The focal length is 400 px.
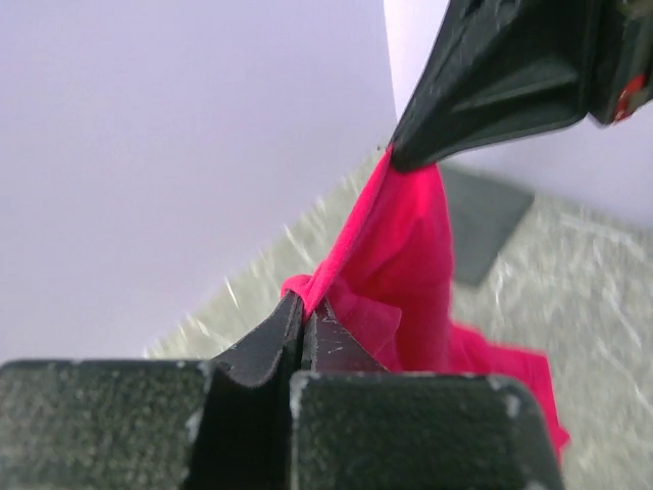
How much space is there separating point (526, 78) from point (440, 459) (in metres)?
0.163

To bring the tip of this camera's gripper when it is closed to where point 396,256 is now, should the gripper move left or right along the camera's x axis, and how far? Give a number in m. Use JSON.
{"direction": "right", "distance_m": 0.041}

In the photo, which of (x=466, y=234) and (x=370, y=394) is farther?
(x=466, y=234)

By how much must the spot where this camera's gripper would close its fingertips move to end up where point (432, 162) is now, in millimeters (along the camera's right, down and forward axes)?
(56, -57, 36)

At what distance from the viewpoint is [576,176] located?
0.653 meters

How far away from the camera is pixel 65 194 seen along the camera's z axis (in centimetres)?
48.8

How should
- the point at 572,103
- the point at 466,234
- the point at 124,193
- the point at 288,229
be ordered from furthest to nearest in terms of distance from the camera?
the point at 288,229 → the point at 466,234 → the point at 124,193 → the point at 572,103

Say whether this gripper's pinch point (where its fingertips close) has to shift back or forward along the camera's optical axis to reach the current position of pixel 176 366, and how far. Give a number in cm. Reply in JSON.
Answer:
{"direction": "back", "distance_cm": 11.5}

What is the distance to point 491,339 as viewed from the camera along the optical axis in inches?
21.86

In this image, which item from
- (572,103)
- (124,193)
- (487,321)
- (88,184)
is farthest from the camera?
(487,321)

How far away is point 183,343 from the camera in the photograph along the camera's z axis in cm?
66.6

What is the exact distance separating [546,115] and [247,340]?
15.1 centimetres

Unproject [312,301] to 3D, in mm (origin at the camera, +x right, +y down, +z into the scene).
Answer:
(-4, 17, 123)

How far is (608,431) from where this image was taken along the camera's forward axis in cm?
45.8

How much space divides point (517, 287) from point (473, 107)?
1.657 feet

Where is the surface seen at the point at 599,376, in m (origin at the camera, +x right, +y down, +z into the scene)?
(0.345, 0.161, 0.496)

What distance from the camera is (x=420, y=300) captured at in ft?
0.697

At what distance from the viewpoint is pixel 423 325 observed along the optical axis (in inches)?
8.75

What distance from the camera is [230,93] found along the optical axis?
1.914 feet

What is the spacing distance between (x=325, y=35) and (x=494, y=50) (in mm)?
589

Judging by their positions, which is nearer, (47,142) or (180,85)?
(47,142)

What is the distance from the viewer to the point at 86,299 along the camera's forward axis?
0.566 metres

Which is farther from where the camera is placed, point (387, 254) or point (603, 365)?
point (603, 365)

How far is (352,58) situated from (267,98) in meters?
0.196

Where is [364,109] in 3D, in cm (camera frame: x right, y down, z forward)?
(8.0, -27.7, 80.2)

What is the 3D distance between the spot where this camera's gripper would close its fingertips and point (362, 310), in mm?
34

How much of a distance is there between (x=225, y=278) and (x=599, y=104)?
659 mm
